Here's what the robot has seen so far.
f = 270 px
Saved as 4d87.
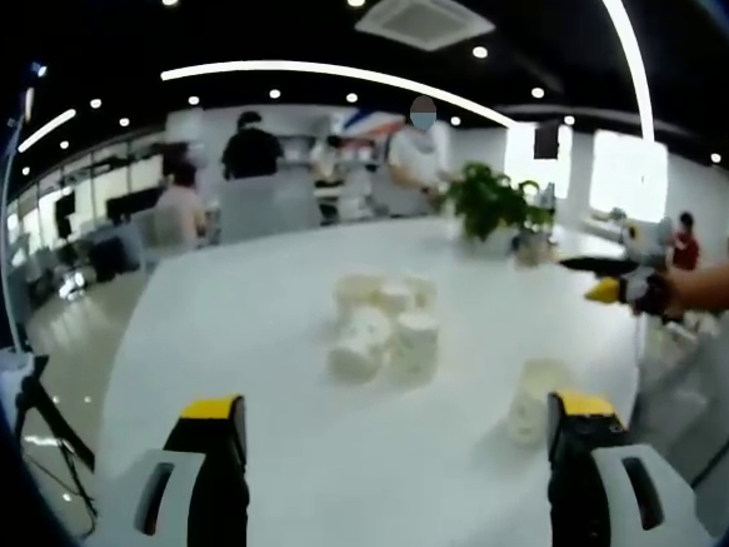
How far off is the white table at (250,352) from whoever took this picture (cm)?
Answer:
37.0cm
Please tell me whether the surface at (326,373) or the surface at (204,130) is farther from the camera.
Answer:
the surface at (204,130)
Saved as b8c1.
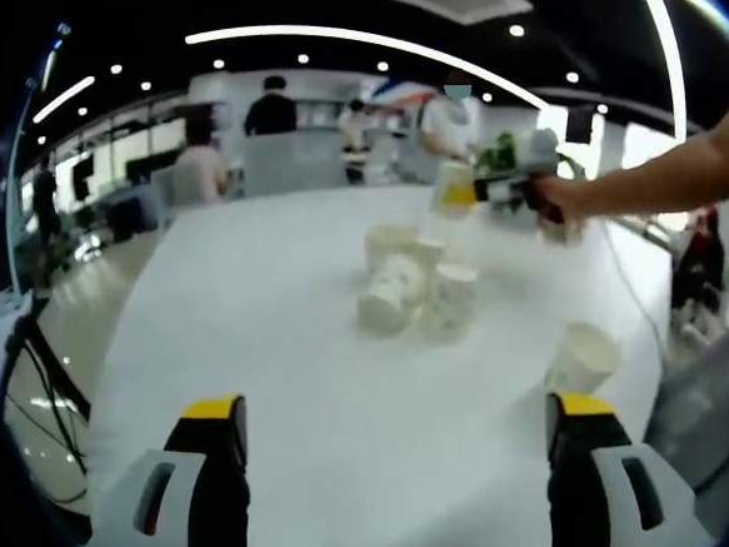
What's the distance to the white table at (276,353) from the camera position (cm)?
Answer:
27.8cm
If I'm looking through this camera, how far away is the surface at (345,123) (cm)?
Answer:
363.4cm
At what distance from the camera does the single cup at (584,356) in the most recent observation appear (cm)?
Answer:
16.1cm
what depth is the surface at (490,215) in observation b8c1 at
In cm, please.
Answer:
84.3cm
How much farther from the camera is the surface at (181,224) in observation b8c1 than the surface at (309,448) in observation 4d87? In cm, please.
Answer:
48.0cm
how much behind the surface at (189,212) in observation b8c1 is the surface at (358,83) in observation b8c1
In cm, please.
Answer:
331.8cm
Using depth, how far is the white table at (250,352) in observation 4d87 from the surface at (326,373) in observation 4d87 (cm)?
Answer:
13.0cm
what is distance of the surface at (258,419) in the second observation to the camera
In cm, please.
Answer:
20.1cm
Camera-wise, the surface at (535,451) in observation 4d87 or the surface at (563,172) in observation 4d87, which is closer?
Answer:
the surface at (535,451) in observation 4d87
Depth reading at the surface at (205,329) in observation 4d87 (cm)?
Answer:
41.9cm
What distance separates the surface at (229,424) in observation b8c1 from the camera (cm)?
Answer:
7.6cm
